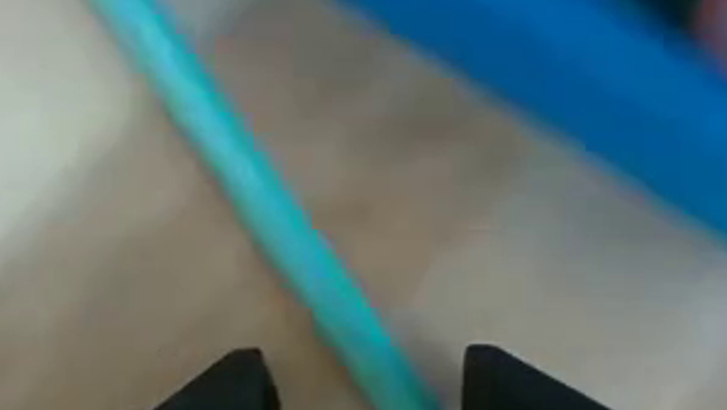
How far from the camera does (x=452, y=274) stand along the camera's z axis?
0.102 m

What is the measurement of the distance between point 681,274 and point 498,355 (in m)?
0.028

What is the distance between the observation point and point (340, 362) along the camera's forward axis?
9.8cm

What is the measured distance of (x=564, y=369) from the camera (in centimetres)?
10.4

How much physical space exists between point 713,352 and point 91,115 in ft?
0.280

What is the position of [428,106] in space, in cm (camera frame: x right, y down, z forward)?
(0.8, -1.2, 10.3)

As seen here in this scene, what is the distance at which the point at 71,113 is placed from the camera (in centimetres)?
9.4

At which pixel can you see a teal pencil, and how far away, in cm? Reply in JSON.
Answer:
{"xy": [203, 120], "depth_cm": 9.6}

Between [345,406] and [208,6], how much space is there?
5.3 centimetres

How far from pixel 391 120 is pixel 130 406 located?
0.157 ft

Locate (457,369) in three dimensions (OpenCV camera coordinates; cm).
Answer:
(1.2, 2.1, 10.1)

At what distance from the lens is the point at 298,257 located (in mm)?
97

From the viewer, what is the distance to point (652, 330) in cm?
10.6

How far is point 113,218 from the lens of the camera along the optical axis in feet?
0.307

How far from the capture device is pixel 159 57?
95 millimetres
